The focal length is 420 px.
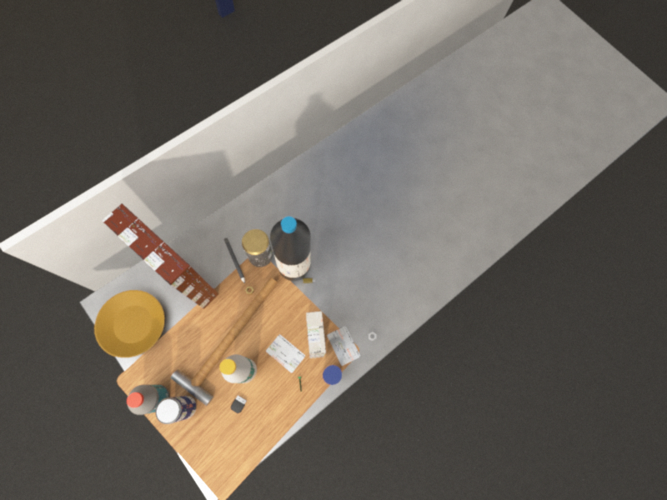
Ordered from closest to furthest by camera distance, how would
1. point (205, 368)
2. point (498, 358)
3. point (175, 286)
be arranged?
point (175, 286)
point (205, 368)
point (498, 358)

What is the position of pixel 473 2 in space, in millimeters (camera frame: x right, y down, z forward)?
(470, -834, 1423)

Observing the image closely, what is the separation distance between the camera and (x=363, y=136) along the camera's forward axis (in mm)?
1271

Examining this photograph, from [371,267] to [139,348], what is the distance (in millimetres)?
620

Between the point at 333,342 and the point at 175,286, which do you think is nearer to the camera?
the point at 175,286

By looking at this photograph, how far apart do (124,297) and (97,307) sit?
76 mm

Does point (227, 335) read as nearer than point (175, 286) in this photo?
No

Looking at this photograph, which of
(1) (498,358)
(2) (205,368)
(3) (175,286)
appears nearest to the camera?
(3) (175,286)

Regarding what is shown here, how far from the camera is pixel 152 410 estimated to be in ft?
3.060

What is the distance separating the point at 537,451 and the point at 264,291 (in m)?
1.520

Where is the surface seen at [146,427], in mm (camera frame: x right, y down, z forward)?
(-792, 754, 1792)

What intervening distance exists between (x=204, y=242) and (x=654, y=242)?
88.61 inches

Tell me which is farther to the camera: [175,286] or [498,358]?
[498,358]

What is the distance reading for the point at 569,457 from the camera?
184.5cm

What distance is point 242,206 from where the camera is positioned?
3.878 ft

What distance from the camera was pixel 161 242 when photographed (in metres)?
0.844

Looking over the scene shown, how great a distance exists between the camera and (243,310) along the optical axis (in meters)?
1.093

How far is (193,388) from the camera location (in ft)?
3.297

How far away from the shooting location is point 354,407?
1.861m

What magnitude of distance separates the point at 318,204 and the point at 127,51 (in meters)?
1.886

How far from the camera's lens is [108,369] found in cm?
185.4

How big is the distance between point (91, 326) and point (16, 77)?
1462 millimetres

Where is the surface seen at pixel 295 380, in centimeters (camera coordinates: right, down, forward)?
(-9.4, 32.3, 104.8)
